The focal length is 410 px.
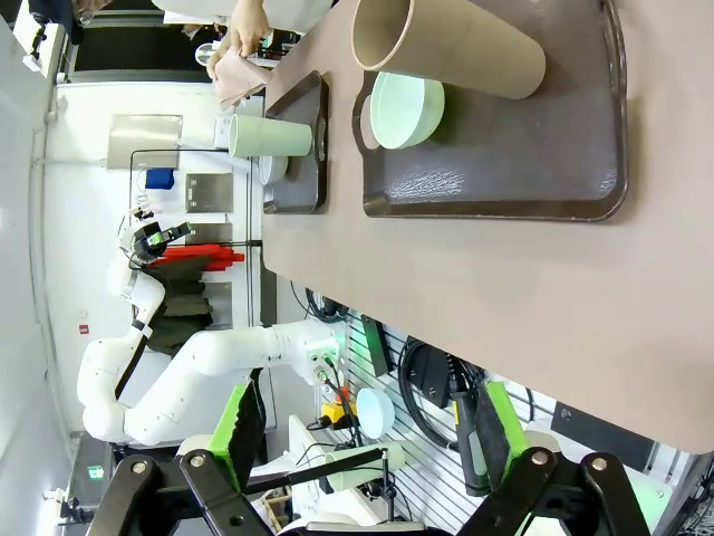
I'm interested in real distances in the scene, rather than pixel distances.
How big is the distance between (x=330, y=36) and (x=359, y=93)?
23.8 centimetres

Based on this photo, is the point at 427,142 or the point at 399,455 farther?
the point at 399,455

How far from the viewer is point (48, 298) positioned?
10.898 ft

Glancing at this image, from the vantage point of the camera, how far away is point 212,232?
160.20 inches

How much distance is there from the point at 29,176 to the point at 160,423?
3566 millimetres

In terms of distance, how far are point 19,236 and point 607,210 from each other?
13.303 feet

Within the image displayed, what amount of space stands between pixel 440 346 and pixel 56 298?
4369mm

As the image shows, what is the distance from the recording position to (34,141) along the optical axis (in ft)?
9.30

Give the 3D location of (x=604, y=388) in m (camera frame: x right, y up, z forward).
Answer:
(0.201, -0.092, 0.288)

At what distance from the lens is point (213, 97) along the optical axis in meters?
3.87

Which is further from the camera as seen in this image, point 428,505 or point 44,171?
point 44,171

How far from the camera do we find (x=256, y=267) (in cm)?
437.5

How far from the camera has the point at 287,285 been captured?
386.3cm

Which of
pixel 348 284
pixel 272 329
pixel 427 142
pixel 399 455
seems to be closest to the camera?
pixel 427 142

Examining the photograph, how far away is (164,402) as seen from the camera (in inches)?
34.42

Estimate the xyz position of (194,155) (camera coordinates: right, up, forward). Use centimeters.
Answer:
(-175.9, 127.8, 387.3)

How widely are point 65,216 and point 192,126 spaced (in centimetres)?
164.5

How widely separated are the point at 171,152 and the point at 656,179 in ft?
14.15

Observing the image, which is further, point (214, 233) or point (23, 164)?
point (214, 233)

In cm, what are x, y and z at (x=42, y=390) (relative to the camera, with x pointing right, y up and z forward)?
(-314.9, -110.8, 299.6)

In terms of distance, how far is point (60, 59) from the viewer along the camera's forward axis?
3048 millimetres

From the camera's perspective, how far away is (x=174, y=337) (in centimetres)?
378.8

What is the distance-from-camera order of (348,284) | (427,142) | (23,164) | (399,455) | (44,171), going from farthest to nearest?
(44,171) > (23,164) > (399,455) > (348,284) > (427,142)
